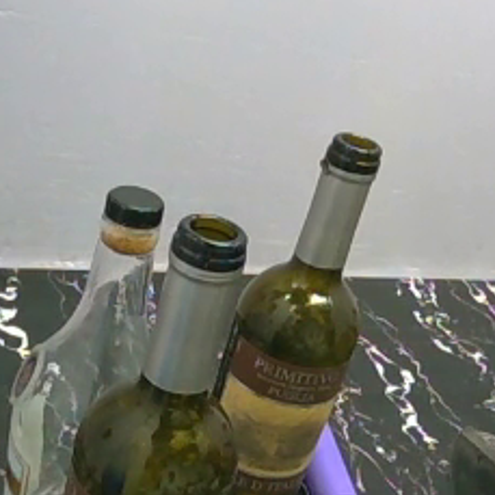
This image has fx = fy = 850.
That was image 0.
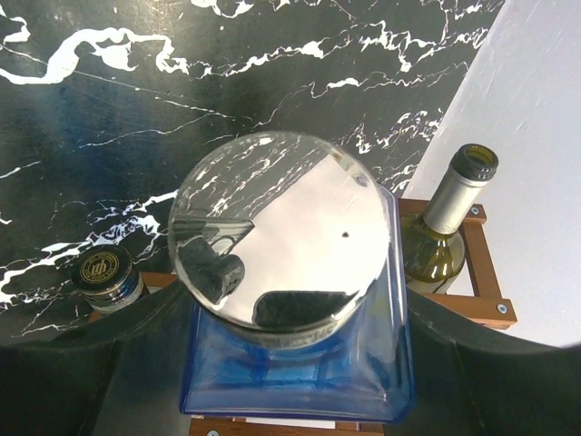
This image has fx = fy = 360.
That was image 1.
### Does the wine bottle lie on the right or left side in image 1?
right

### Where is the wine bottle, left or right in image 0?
left

